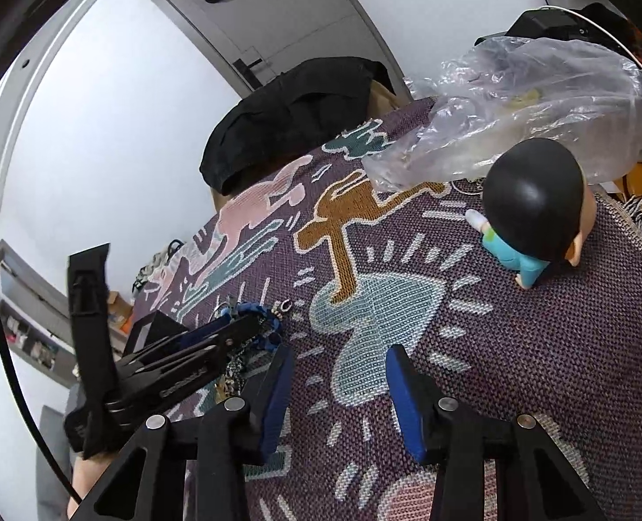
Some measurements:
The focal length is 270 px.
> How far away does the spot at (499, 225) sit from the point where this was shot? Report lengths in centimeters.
11.7 centimeters
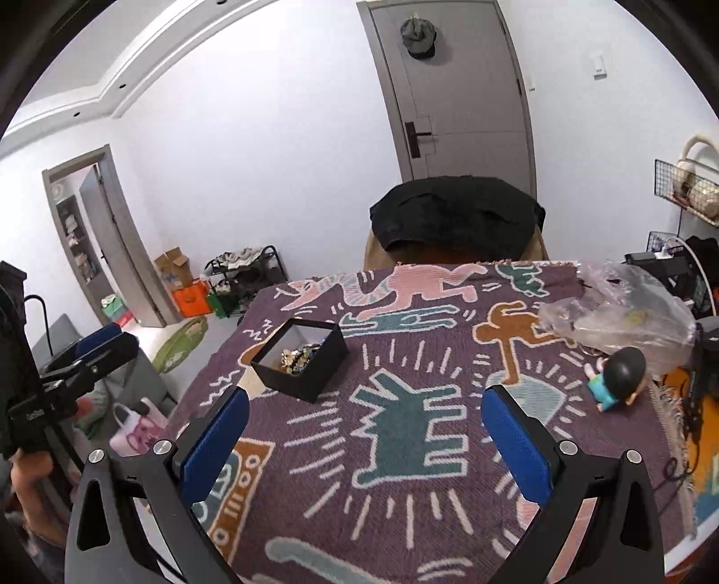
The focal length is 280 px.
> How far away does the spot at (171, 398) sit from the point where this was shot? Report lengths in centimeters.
141.2 centimeters
